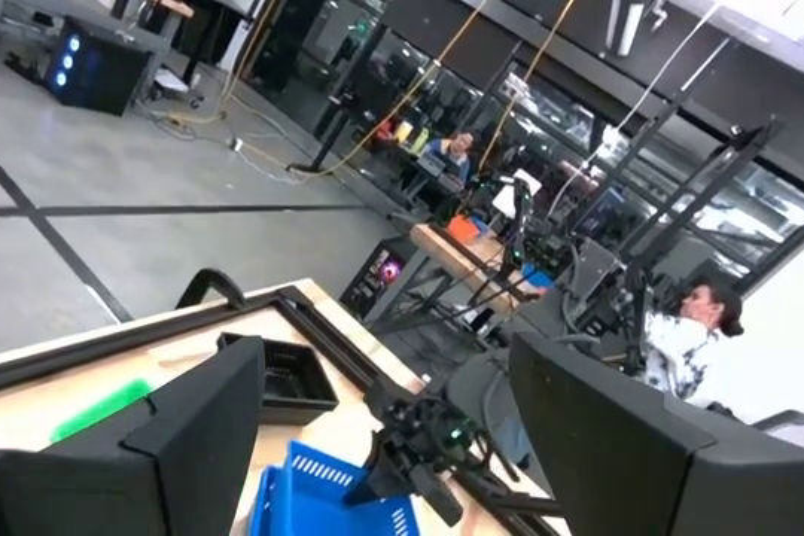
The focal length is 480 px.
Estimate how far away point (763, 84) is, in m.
3.574
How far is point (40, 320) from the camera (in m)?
1.641
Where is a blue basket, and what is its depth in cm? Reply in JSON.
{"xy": [325, 499], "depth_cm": 53.3}
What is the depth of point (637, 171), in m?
3.959
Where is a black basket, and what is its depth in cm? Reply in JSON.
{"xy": [280, 374], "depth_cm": 72.3}
